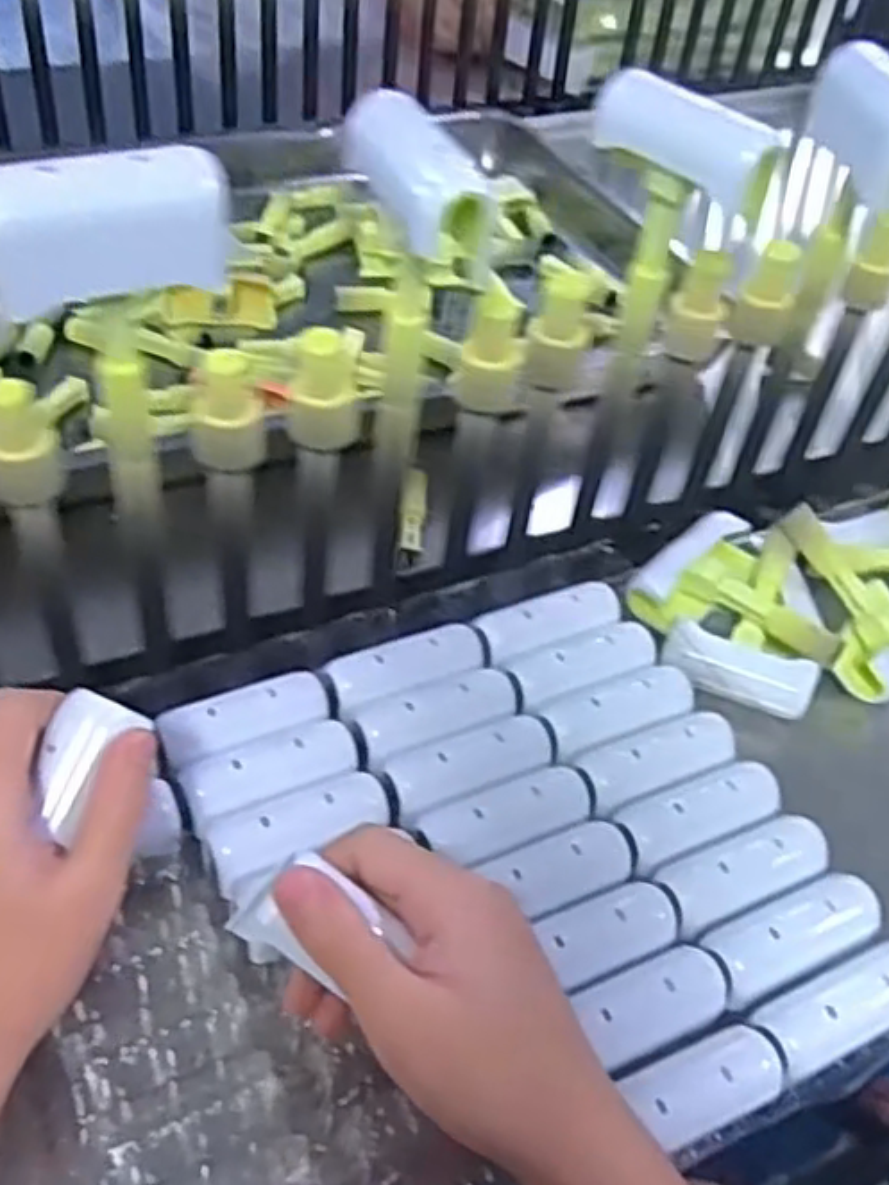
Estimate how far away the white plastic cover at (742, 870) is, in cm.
45.6
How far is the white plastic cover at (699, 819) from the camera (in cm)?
47.1
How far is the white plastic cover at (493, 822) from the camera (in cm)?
46.0
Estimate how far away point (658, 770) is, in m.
0.482
